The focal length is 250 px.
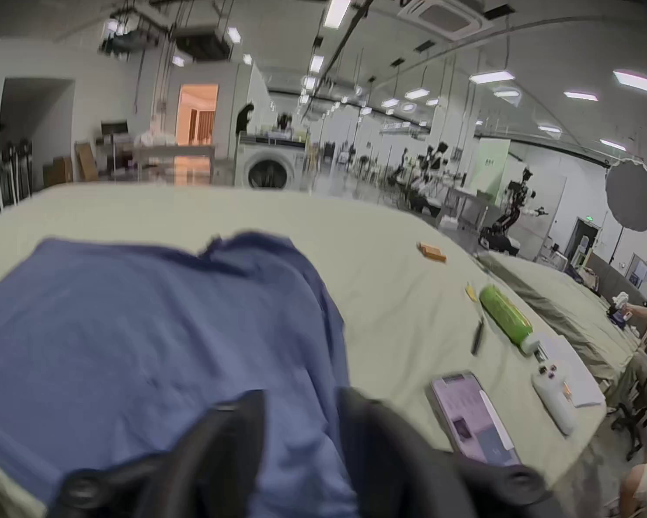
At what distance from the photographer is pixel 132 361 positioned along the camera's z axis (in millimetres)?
199

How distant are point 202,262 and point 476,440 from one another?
457mm

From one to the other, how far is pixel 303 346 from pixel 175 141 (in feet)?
8.144

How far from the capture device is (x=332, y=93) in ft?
24.563

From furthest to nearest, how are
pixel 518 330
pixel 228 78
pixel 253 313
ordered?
1. pixel 228 78
2. pixel 518 330
3. pixel 253 313

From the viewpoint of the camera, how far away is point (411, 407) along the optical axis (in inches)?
8.91

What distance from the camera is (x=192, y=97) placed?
547.1 centimetres

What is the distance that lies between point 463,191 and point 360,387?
5.337 metres

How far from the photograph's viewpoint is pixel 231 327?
28.1 cm

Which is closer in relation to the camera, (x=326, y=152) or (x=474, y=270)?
(x=474, y=270)

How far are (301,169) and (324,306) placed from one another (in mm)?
2002

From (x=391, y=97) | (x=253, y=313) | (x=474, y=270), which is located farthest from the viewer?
(x=391, y=97)

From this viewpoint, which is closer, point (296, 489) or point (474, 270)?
point (296, 489)

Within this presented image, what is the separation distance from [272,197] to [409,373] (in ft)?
2.712

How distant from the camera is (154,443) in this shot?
0.444 ft

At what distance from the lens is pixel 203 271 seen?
0.376m

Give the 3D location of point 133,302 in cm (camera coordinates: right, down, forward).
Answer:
(-26.4, 5.6, 27.6)

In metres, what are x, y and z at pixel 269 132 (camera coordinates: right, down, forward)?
(-0.477, -1.184, 2.105)

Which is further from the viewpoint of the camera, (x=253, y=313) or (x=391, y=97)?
(x=391, y=97)

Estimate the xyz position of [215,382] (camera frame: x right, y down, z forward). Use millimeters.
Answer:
(-107, 121, 210)

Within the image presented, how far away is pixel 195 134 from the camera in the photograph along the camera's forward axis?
6001mm

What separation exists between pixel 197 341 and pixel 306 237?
405 mm

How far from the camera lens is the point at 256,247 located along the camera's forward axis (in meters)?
0.423
